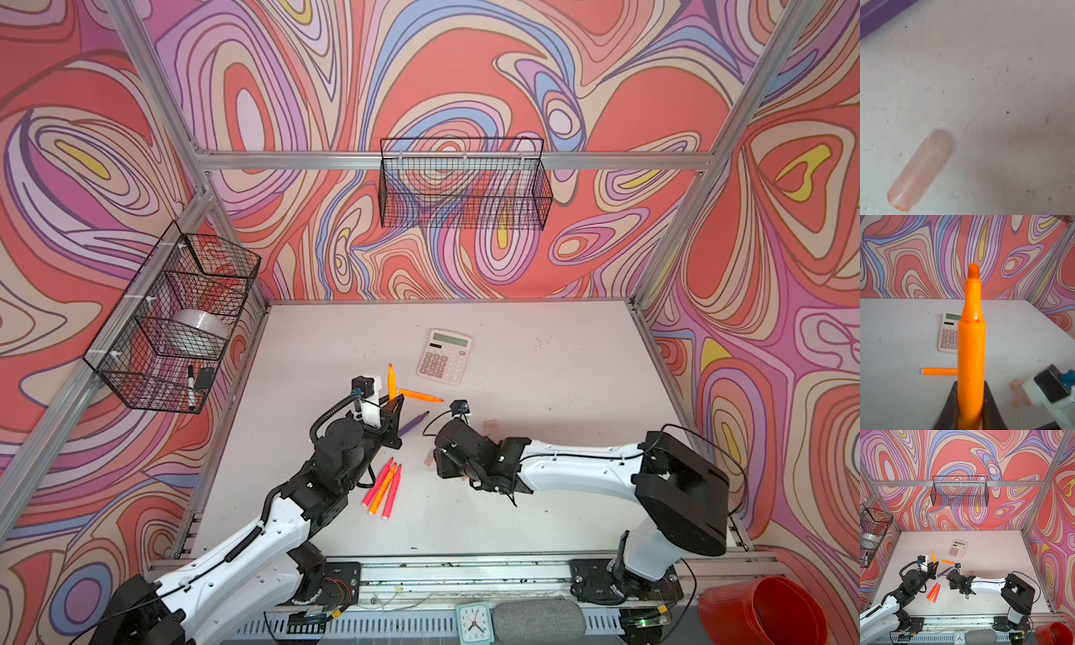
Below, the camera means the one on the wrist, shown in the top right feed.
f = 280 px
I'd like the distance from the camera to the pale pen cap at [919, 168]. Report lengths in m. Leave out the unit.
0.15
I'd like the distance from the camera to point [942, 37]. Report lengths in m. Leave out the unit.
0.16
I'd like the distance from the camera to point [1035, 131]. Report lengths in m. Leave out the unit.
0.14
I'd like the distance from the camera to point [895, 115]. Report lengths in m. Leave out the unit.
0.16
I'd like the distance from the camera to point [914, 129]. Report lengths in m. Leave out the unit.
0.16
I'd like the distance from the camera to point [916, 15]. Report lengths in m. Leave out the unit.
0.16
